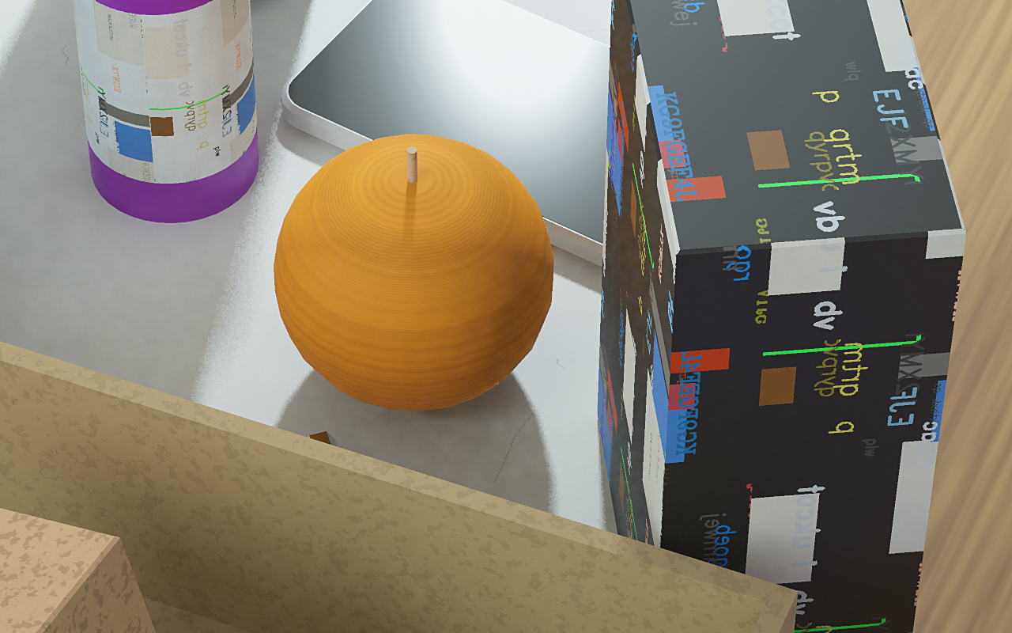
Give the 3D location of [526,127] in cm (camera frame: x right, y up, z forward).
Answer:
(0.6, 5.2, 102.2)

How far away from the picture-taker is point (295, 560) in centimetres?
87.9

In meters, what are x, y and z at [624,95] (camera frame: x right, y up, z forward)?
(0.027, 0.050, 0.844)

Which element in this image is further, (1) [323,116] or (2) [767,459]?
(1) [323,116]

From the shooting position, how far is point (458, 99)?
102.9 centimetres

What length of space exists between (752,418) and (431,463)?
0.505 ft

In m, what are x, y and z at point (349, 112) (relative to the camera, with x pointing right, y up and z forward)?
(-0.043, 0.056, 1.025)

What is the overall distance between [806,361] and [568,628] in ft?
0.316

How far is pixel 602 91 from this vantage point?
103.2cm

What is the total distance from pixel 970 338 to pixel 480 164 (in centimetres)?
14.4

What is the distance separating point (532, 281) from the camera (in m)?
0.930

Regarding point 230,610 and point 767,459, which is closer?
point 767,459

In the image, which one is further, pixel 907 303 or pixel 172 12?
pixel 172 12

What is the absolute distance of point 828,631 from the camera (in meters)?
0.871

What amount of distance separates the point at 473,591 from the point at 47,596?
0.380ft

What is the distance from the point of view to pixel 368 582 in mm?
874

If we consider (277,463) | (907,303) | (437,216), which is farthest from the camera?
(437,216)

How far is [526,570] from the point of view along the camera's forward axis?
0.847 meters

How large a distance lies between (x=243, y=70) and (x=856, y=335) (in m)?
0.247

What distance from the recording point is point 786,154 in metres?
0.794

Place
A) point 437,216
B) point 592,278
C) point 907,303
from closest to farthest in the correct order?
point 907,303, point 437,216, point 592,278

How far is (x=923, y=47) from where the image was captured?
1.061 meters

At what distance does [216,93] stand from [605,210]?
130 mm
